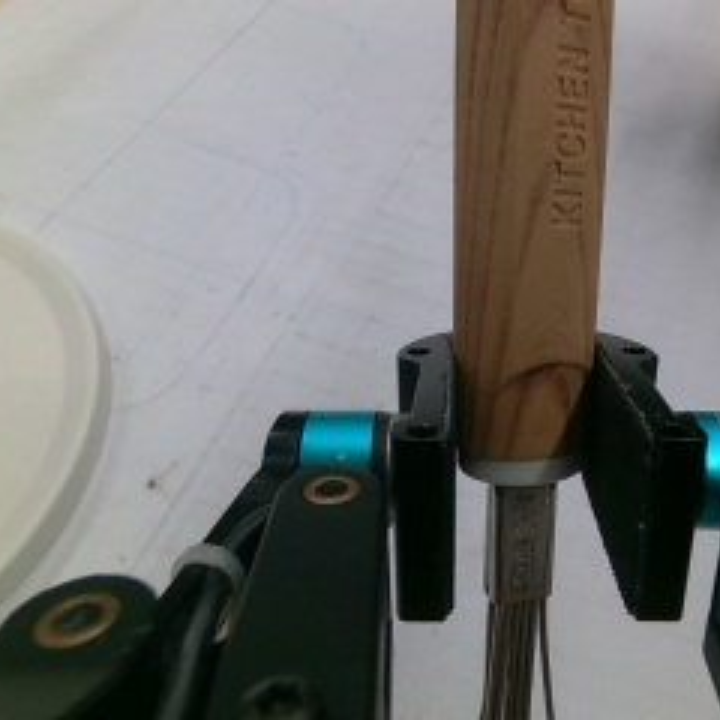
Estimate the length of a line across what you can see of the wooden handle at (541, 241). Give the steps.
Actual span ≈ 1.8 cm
Edges: (457, 241), (598, 241)
Span in the image = 598 − 457 = 141 px
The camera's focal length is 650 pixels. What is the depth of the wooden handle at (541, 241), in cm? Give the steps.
Depth = focal length × actual span ÷ span in the image = 650 × 1.8 ÷ 141 = 8.3 cm
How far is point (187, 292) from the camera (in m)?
0.281
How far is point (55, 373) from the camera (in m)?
0.243
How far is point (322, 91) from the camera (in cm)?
36.5
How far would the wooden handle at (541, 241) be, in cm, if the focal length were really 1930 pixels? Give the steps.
Depth = focal length × actual span ÷ span in the image = 1930 × 1.8 ÷ 141 = 24.6 cm
